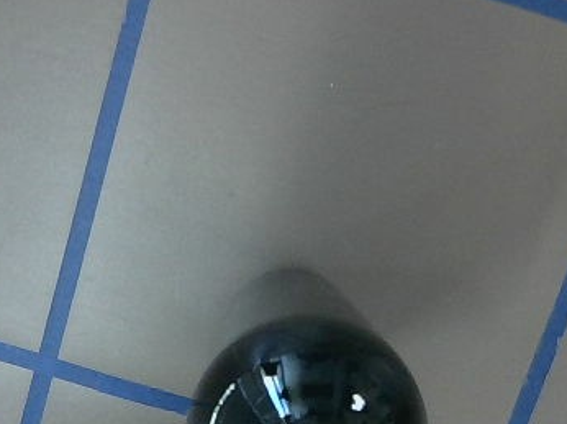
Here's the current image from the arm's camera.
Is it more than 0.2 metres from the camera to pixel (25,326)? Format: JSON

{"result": true}

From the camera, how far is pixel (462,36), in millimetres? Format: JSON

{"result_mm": 364}

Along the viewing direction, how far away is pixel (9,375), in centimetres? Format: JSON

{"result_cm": 38.8}

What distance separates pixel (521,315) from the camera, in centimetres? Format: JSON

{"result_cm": 37.6}

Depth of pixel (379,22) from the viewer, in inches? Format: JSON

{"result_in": 14.4}

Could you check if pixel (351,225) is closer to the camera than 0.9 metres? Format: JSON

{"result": true}

